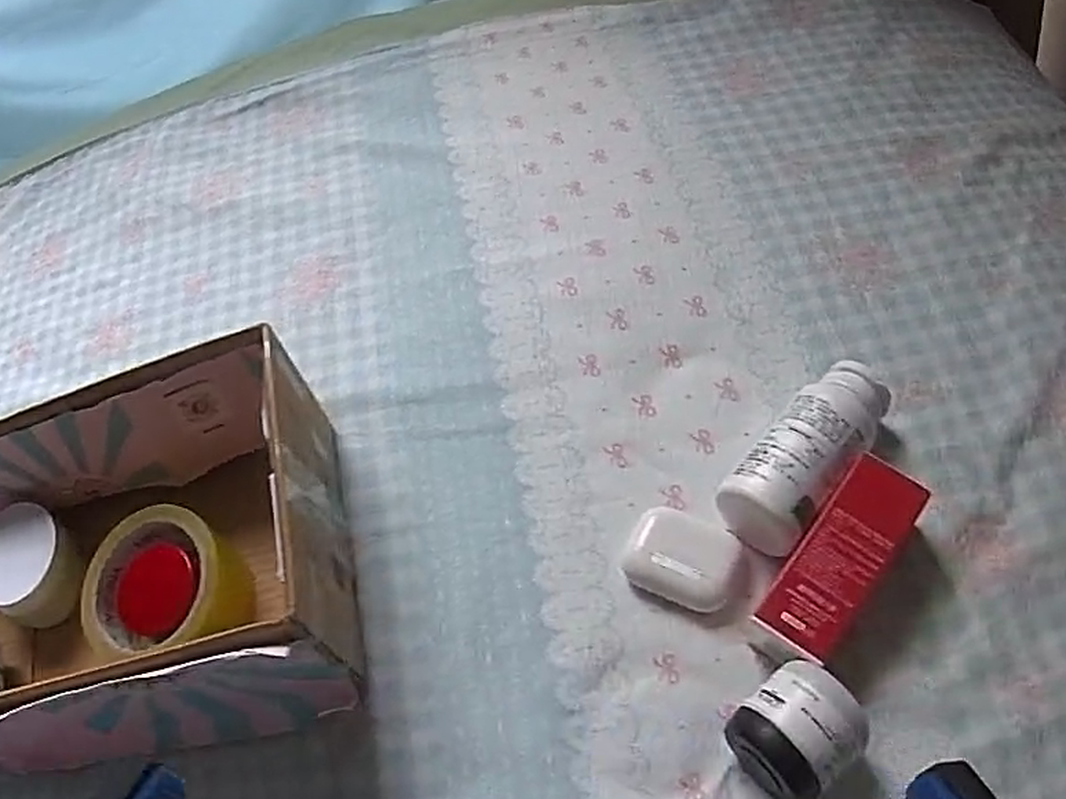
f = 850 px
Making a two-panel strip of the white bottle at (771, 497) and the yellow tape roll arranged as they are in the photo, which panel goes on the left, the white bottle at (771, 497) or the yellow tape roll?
the yellow tape roll
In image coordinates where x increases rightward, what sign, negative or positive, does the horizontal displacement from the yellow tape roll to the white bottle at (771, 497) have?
positive
